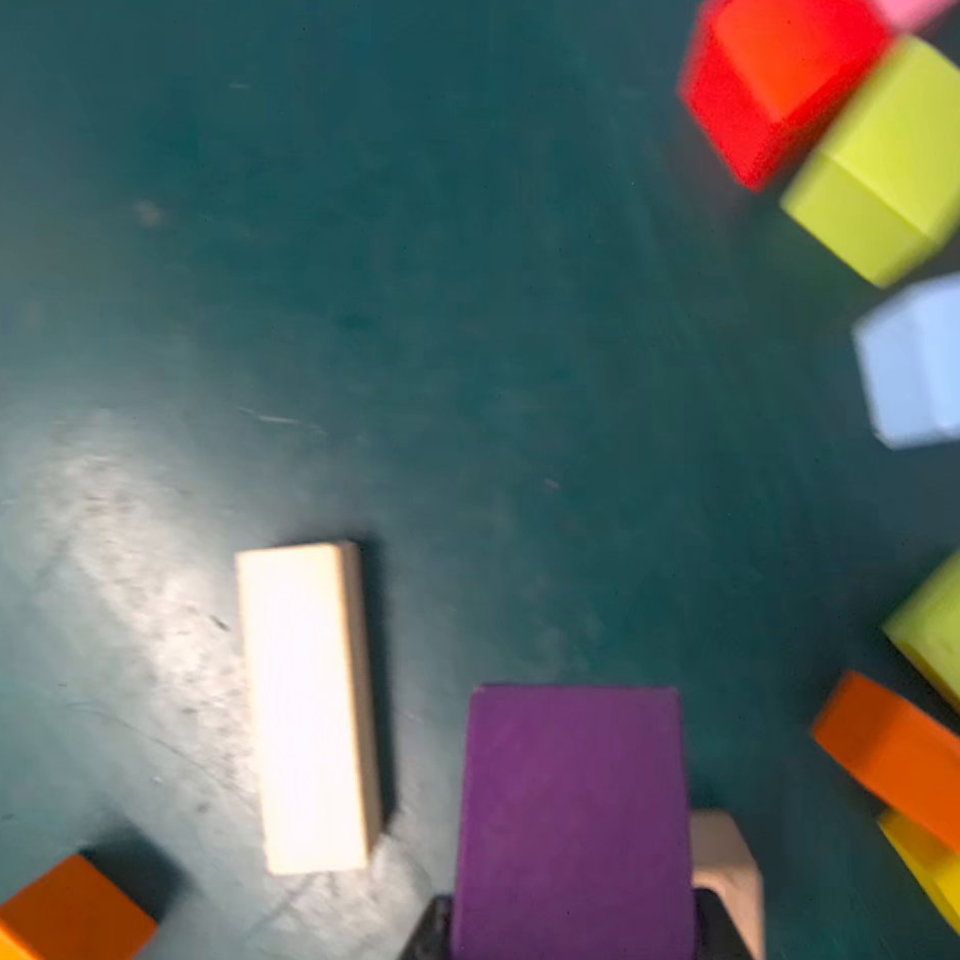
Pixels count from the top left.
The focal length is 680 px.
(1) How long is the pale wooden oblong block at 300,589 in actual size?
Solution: about 75 mm
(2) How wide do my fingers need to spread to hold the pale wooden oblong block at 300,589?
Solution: about 29 mm
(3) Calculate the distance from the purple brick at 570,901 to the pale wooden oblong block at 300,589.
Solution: about 109 mm
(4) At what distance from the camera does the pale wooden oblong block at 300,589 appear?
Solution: about 165 mm
